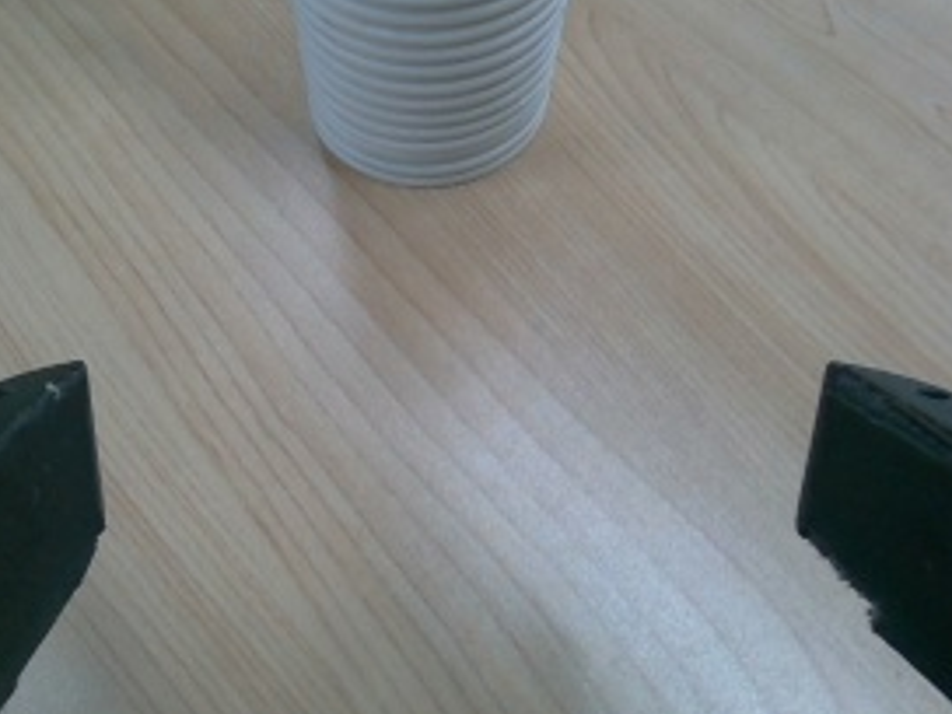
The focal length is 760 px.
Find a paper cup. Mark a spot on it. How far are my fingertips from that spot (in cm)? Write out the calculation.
Where the fingertips would meet: pixel (440, 390), depth ≈ 11.2 cm
Paper cup: pixel (428, 5), depth ≈ 16.3 cm
Ahead = object depth - fingertip depth = 16.3 - 11.2 = 5.1 cm
Right of the fingertips ≈ 0.2 cm
Down from the fingertips ≈ -8.0 cm
Total distance = sqrt(ahead^2 + right^2 + down^2) = sqrt(5.1^2 + 0.2^2 + (-8.0)^2) = 9.5 cm
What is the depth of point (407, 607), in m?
0.171
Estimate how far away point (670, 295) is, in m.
0.200
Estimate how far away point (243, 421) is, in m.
0.193
